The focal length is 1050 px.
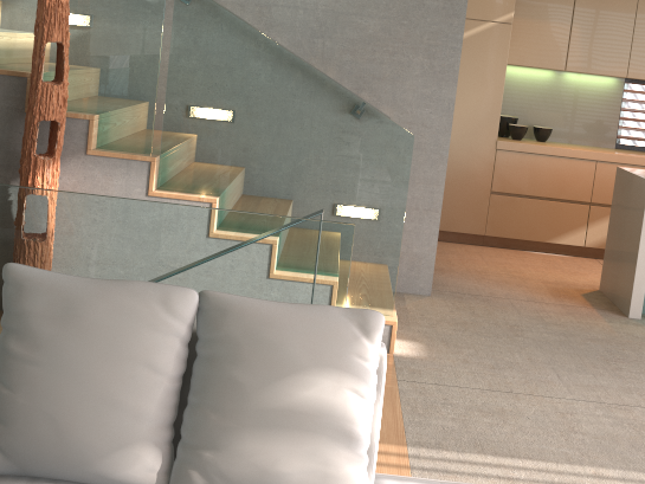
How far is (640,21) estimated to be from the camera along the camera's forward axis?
8.60 metres

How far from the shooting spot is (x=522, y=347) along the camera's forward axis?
18.9 feet

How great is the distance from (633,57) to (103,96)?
201 inches

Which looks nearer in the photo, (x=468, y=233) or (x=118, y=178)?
(x=118, y=178)

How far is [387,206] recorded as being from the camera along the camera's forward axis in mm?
5303

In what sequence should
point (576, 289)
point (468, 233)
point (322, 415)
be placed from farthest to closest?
point (468, 233) → point (576, 289) → point (322, 415)

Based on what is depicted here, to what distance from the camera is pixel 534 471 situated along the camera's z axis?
402 cm

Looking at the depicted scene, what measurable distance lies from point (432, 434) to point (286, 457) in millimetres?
1880

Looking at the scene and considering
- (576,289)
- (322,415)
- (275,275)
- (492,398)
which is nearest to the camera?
(322,415)

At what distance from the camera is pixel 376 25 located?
21.1 ft

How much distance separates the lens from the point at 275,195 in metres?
5.31

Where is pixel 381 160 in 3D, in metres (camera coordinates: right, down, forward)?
(0.30, -0.41, 5.26)

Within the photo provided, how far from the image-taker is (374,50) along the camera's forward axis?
647 centimetres

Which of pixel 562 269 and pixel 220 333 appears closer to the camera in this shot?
pixel 220 333

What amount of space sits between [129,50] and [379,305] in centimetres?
181

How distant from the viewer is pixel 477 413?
4598 millimetres

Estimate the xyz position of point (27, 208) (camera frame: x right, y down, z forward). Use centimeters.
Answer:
(-89, -10, 319)

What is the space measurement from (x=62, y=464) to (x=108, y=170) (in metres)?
2.86

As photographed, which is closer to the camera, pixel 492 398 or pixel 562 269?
pixel 492 398

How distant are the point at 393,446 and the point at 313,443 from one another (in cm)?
167

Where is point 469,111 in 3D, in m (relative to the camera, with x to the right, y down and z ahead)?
(1.21, -1.07, 8.54)

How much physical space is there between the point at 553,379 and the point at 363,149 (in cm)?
148

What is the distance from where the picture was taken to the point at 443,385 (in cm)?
494
